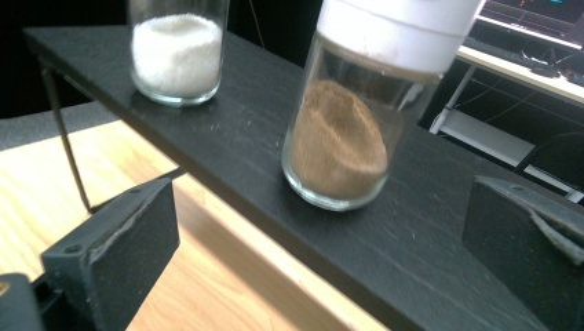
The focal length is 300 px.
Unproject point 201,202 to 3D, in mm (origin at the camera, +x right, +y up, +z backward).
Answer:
(-115, -47, -383)

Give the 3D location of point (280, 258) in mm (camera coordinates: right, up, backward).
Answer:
(-13, -109, -349)

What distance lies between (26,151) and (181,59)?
33.1 cm

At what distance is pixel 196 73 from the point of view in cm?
18.7

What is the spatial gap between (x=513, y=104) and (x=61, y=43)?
179.9 cm

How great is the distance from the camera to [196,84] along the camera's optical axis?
19.1 centimetres

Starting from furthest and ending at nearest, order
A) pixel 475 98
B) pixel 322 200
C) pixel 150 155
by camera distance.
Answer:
pixel 475 98 > pixel 150 155 > pixel 322 200

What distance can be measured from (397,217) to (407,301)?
0.049 metres

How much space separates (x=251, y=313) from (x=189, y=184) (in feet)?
0.627

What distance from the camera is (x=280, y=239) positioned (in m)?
0.138

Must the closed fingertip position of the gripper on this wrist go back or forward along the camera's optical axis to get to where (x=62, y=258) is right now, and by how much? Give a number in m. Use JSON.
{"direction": "back", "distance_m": 0.060}

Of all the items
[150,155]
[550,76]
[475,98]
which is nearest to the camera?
[150,155]

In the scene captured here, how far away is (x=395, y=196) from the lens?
17.4 centimetres

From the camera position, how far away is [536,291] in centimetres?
6.7

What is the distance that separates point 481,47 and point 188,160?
4.962 feet

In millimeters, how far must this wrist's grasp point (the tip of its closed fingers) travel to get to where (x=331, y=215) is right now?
41

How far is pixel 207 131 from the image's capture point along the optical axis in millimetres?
178

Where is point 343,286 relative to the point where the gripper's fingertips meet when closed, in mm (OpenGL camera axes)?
(13, -44, -14)

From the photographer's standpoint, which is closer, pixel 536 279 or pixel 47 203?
pixel 536 279

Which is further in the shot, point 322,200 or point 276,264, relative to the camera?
point 276,264

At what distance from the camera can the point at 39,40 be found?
0.215m

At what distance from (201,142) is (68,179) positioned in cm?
28.5

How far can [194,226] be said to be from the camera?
351 millimetres

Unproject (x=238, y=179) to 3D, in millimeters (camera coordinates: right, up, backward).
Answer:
(-27, -7, -153)

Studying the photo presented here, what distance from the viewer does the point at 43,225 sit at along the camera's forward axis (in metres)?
0.304

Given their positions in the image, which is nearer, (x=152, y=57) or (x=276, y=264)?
(x=152, y=57)

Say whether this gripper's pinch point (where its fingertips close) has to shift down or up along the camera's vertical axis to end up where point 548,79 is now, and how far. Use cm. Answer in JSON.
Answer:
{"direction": "up", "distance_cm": 32.7}
